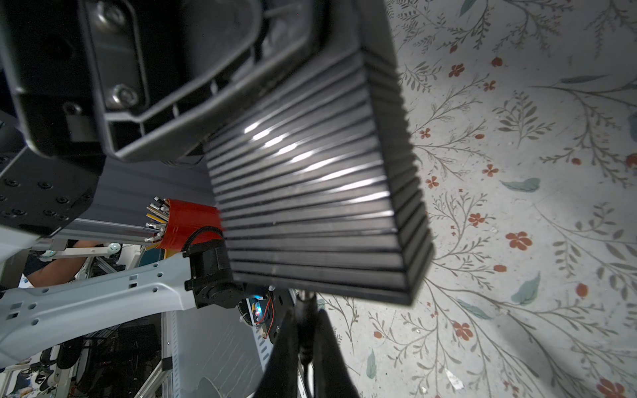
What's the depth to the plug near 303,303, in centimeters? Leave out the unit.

8.2

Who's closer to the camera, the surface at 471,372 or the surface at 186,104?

surface at 186,104

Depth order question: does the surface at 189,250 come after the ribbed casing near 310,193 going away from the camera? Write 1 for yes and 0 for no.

1

